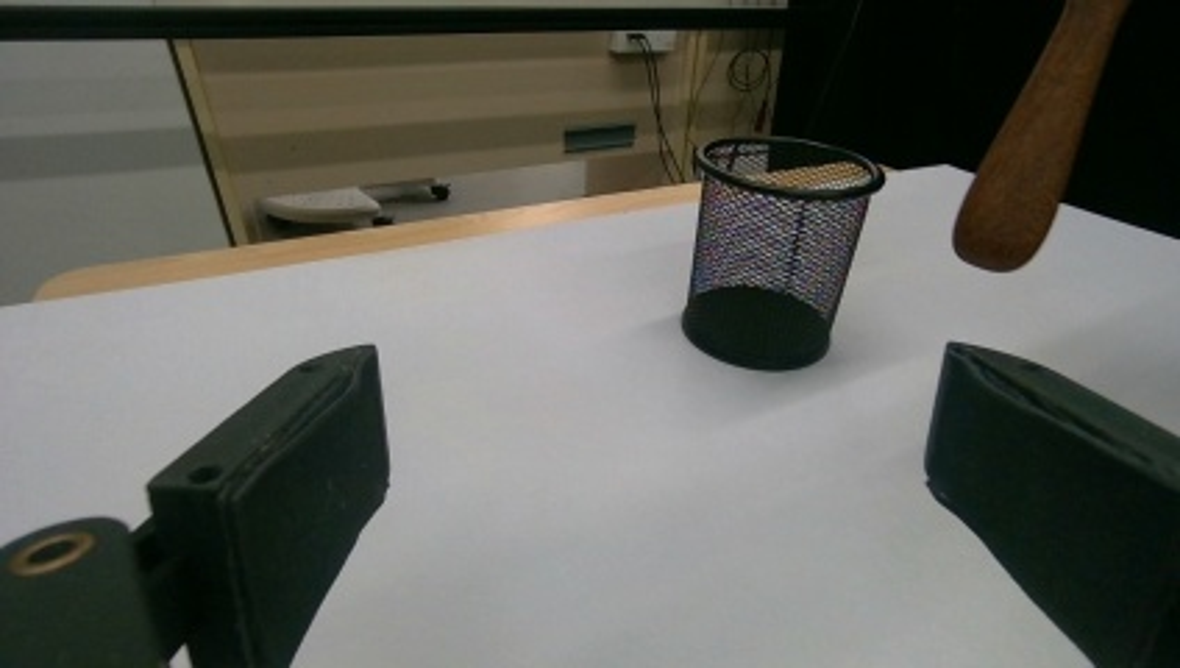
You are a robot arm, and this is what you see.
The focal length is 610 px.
<question>Should someone behind the camera, looking the same way, grab the handle with their left or right hand if they want to reach across their body?
A) right B) left</question>
<answer>B) left</answer>
<question>Trimming the picture strip by strip from its top, does the cup survive longer than the handle?
A) yes B) no</question>
<answer>A) yes</answer>
<question>Which direction, left or right, is a sideways-moving arm going if it passes over the handle before the cup?
A) left B) right</question>
<answer>A) left</answer>
<question>If y coordinates were measured upward from the bottom edge of the photo, which of the cup or the handle would have the larger y?
A) the cup B) the handle</question>
<answer>B) the handle</answer>
